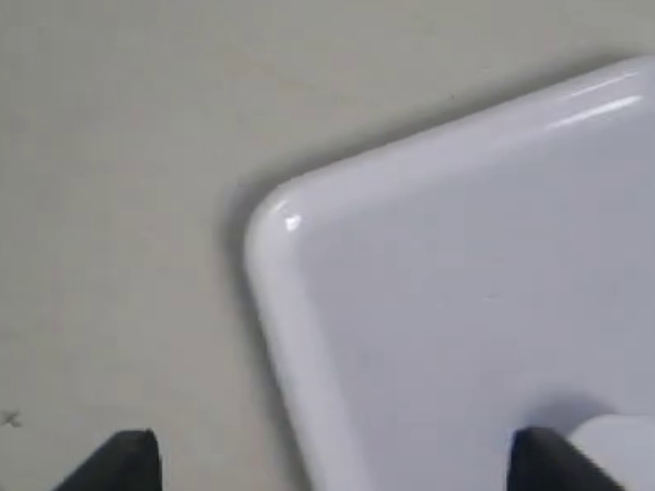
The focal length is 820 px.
Which one is closer to the lens, pixel <482, 122> or pixel <179, 22>, in this image?
pixel <482, 122>
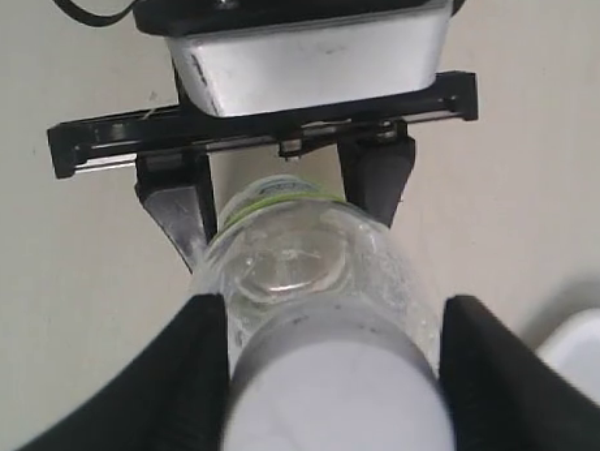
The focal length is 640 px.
Which one is closer to the lens, pixel <358, 162> or pixel <342, 13>, in this image?
pixel <342, 13>
